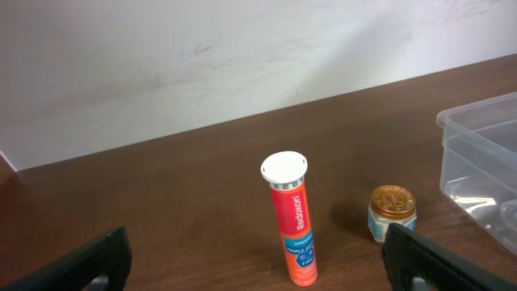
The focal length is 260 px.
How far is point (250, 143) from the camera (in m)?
0.510
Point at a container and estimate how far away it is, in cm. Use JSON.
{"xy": [478, 180], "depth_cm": 25.4}
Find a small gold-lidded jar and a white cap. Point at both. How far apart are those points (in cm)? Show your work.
Small gold-lidded jar: at (392, 208), depth ≈ 24.0 cm
White cap: at (284, 166), depth ≈ 18.3 cm
Gap in the image plane ≈ 11.3 cm
Depth gap = 24.0 - 18.3 = 5.7 cm
Total distance = √(gap in the image plane² + depth gap²) = √(11.3² + 5.7²) = 12.7 cm
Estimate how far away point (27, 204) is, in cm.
48.6
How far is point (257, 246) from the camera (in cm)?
30.0
